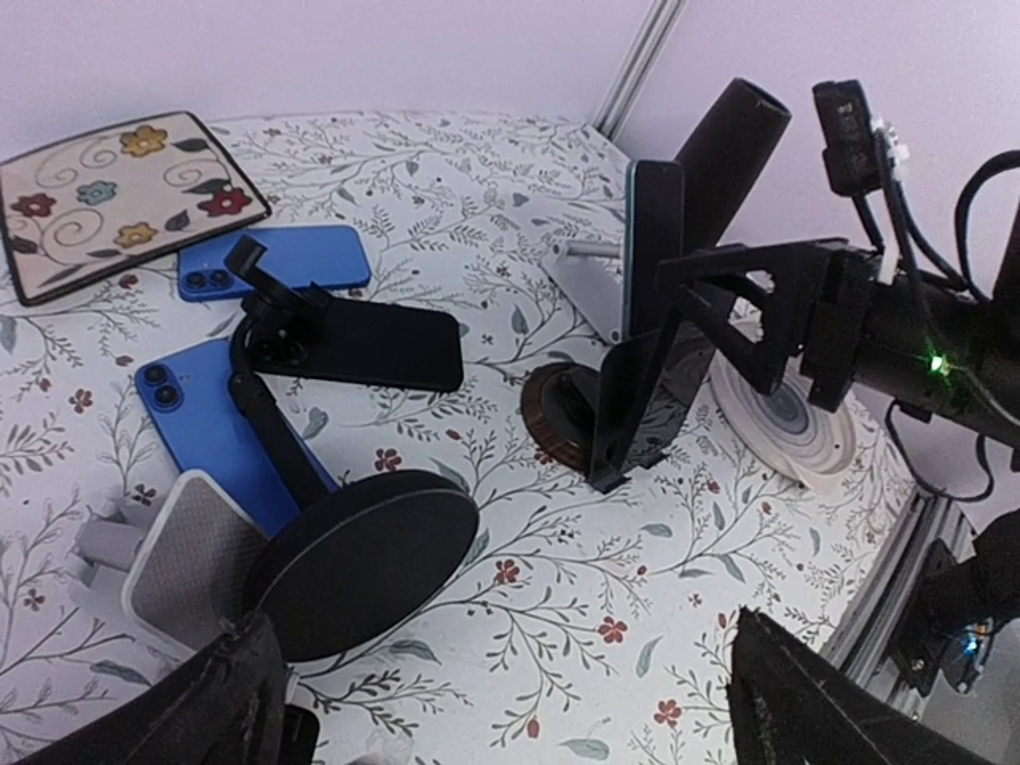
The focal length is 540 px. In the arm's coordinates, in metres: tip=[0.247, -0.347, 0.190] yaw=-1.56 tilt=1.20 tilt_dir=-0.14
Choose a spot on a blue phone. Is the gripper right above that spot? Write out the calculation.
Blue phone: at (303, 255)
Going straight down, the gripper lands at: (372, 717)
Gap right in the picture ≈ -0.100 m
Gap up in the picture ≈ 0.303 m
Picture right, in the arm's axes = (cos(yaw), sin(yaw)) = (cos(-1.56), sin(-1.56)) = (0.011, -1.000)
Picture up, in the arm's axes = (-sin(yaw), cos(yaw)) = (1.000, 0.011)
Move = gap right × picture right + gap up × picture up = -0.100 × (0.011, -1.000) + 0.303 × (1.000, 0.011) = (0.302, 0.103) m
Target = tip + move = (0.247, -0.347) + (0.302, 0.103) = (0.549, -0.244) m
Length of the move = √(0.302² + 0.103²) = 0.319 m
Lined up (within 0.02 m)? 0.319 ≥ 0.02, so no
